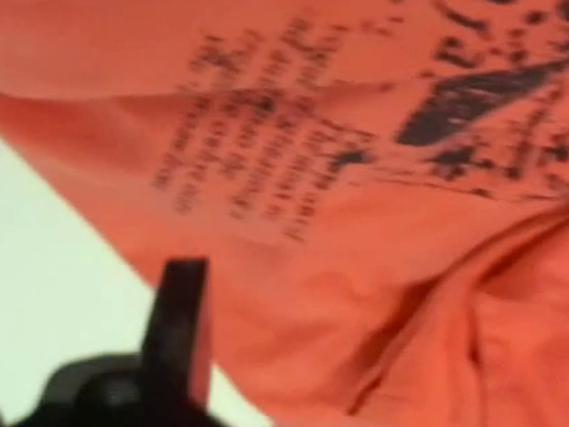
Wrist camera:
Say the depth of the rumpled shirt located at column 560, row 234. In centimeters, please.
31.3 centimeters
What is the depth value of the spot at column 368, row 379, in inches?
13.5 inches
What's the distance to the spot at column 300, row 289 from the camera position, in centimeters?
33.3 centimeters
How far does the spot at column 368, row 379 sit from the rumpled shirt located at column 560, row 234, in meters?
0.082 meters
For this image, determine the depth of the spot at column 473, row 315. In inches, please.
13.2 inches
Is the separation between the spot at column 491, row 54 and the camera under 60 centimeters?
Yep
